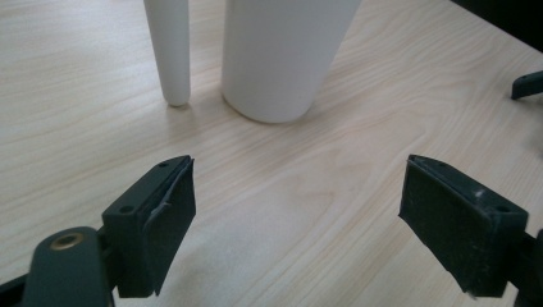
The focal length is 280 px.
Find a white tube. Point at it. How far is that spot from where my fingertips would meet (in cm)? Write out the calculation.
Where the fingertips would meet: pixel (295, 172), depth ≈ 11.4 cm
White tube: pixel (167, 12), depth ≈ 13.4 cm
Ahead = object depth - fingertip depth = 13.4 - 11.4 = 2.0 cm
Right of the fingertips ≈ -6.0 cm
Down from the fingertips ≈ -7.6 cm
Straight-line distance = √(ahead² + right² + down²) = √(2.0² + (-6.0)² + (-7.6)²) = 9.9 cm
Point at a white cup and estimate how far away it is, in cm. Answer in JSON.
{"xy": [283, 33], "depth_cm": 13.7}
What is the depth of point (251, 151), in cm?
17.9
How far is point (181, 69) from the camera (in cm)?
16.4
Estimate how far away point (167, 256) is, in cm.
7.5
